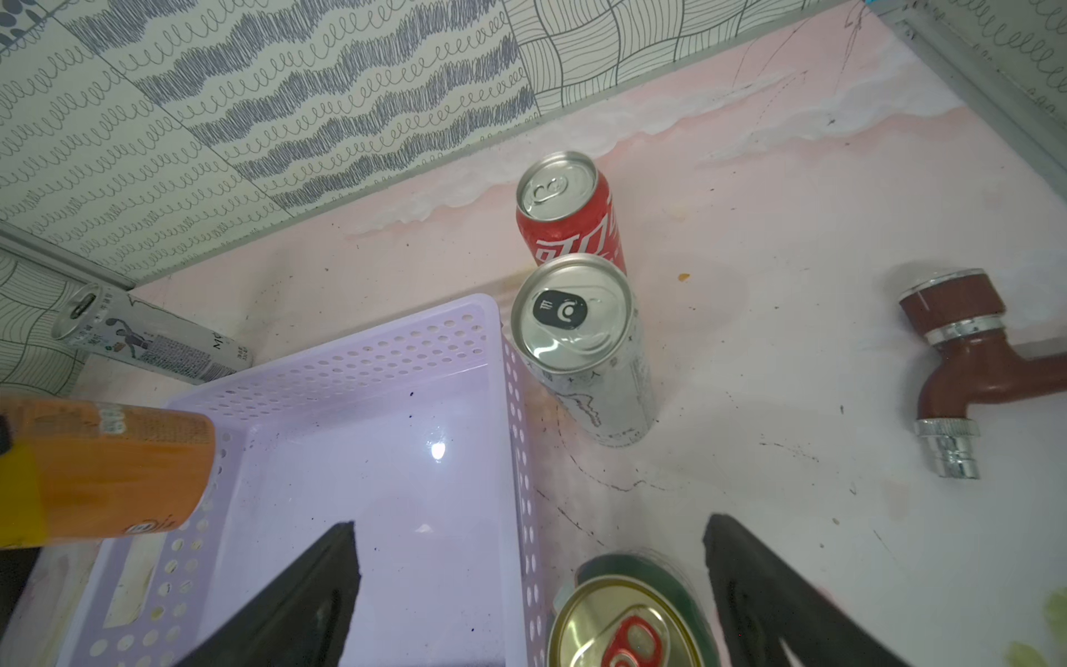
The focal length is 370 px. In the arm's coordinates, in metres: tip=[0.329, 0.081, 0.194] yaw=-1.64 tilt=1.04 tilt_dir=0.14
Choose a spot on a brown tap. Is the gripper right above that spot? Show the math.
Brown tap: pixel (960, 357)
Spot straight below the gripper: (621, 556)
Error right in the image ~ 0.200 m
Error up in the image ~ 0.089 m
Image right, in the arm's axes = (cos(yaw), sin(yaw)) = (cos(-1.64), sin(-1.64)) = (-0.069, -0.998)
Image up, in the arm's axes = (-sin(yaw), cos(yaw)) = (0.998, -0.069)
Move = error right * image right + error up * image up = 0.200 * (-0.069, -0.998) + 0.089 * (0.998, -0.069) = (0.075, -0.206) m
New position = tip + move = (0.329, 0.081) + (0.075, -0.206) = (0.404, -0.125) m
Length of the move = sqrt(0.075**2 + (-0.206)**2) = 0.219 m
Lined up (within 0.02 m)? 0.219 >= 0.02, so no
